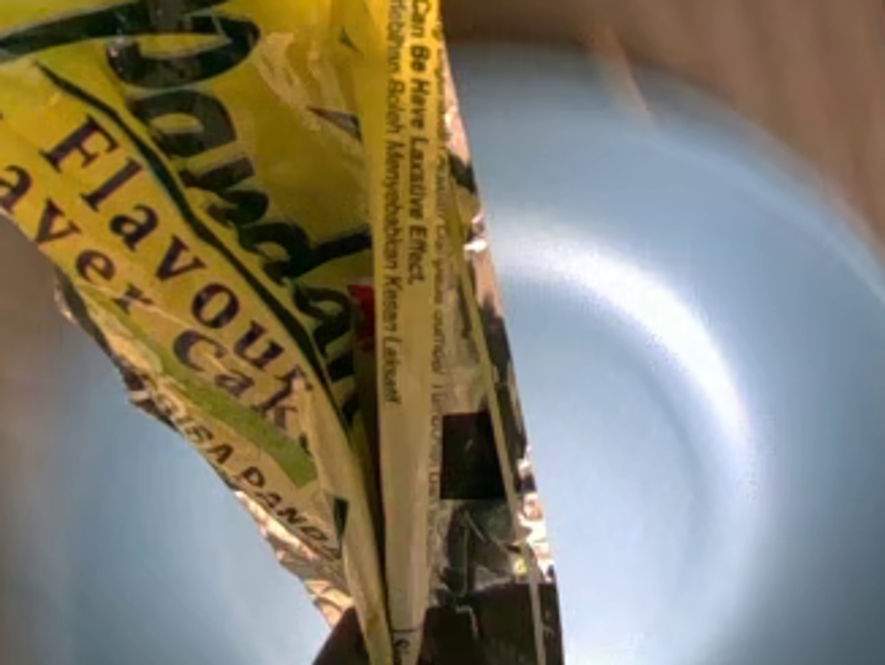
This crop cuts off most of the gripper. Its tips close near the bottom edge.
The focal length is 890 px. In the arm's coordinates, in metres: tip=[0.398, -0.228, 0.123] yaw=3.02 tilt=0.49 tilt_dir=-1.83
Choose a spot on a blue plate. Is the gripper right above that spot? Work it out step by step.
Blue plate: at (750, 449)
Going straight down, the gripper lands at: (351, 490)
Gap right in the picture ≈ 0.098 m
Gap up in the picture ≈ 0.011 m
Picture right, in the arm's axes = (cos(yaw), sin(yaw)) = (cos(3.02), sin(3.02)) = (-0.993, 0.121)
Picture up, in the arm's axes = (-sin(yaw), cos(yaw)) = (-0.121, -0.993)
Move = gap right × picture right + gap up × picture up = 0.098 × (-0.993, 0.121) + 0.011 × (-0.121, -0.993) = (-0.099, 0.001) m
Goal = tip + move = (0.398, -0.228) + (-0.099, 0.001) = (0.299, -0.227) m
Distance to move = √((-0.099)² + 0.001²) = 0.099 m
Lined up (within 0.02 m)? 0.099 ≥ 0.02, so no
